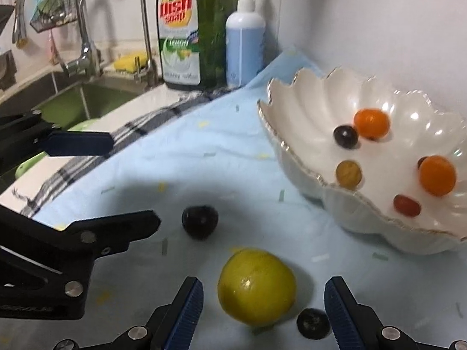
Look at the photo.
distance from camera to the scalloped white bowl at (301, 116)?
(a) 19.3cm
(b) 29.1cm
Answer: b
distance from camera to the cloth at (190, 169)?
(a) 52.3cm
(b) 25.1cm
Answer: b
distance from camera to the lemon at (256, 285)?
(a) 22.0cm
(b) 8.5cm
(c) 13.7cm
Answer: c
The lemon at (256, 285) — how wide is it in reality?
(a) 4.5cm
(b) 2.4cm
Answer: a
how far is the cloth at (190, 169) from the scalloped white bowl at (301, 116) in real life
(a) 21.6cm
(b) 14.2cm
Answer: b
